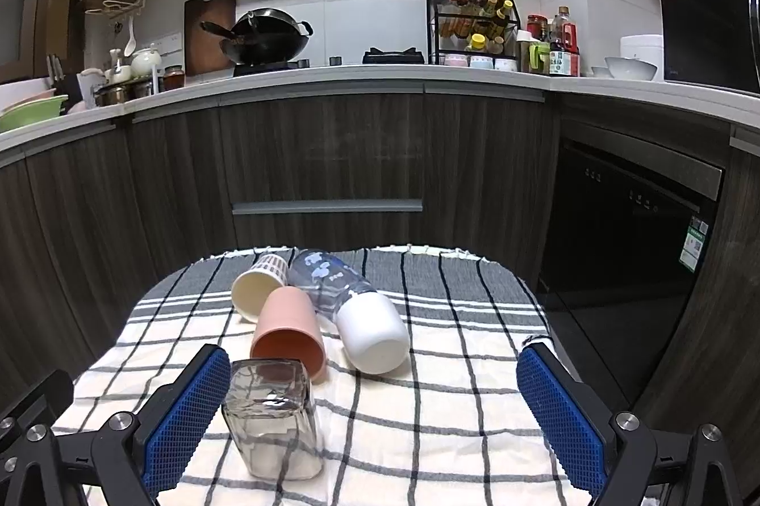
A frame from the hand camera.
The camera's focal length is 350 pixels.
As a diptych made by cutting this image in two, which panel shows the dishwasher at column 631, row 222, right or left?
right
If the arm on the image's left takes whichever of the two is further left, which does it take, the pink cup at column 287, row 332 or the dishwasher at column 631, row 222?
the pink cup
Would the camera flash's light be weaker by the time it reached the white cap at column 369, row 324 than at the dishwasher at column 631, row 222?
no
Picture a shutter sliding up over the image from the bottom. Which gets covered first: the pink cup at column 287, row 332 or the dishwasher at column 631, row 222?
the pink cup
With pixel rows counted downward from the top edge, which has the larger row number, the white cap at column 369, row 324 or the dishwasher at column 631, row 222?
the white cap
